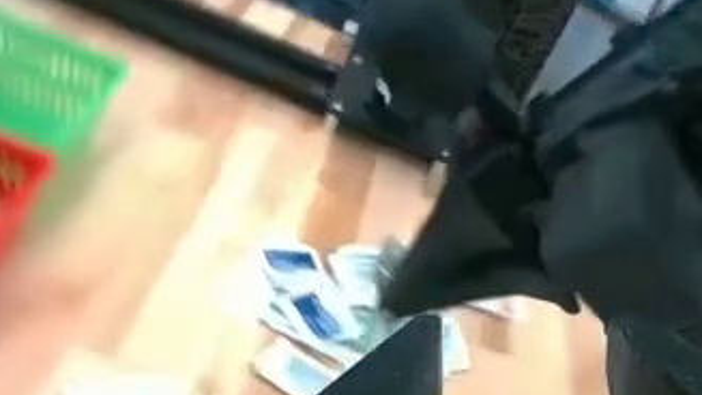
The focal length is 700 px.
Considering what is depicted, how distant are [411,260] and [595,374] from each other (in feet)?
0.988

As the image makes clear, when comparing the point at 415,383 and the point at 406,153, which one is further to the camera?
the point at 406,153

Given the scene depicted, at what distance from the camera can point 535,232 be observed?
246mm

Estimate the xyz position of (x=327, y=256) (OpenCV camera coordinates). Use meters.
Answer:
(-0.015, 0.043, 0.508)

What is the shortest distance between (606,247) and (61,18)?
0.562m

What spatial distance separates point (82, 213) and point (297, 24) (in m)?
0.390

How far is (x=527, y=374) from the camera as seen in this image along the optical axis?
481 mm

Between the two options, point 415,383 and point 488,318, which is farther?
point 488,318

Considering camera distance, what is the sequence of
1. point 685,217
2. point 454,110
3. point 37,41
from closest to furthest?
point 685,217
point 454,110
point 37,41

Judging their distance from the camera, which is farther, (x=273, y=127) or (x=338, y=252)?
(x=273, y=127)

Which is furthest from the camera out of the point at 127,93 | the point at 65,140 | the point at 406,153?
the point at 406,153

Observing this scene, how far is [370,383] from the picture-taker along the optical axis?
79mm

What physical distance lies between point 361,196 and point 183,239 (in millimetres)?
160

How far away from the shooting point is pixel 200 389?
0.389 m

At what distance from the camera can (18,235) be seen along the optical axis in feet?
1.421

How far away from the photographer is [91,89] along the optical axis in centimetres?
50.8

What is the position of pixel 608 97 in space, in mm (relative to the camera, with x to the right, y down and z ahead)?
(84, -33, 218)

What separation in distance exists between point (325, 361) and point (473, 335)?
0.120m

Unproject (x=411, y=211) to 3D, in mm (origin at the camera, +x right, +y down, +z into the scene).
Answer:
(53, 12, 589)

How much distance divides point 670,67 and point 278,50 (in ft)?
1.692

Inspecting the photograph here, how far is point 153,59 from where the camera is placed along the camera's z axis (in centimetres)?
63.0

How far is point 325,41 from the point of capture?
771 mm

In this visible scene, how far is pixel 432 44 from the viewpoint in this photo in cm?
21.2
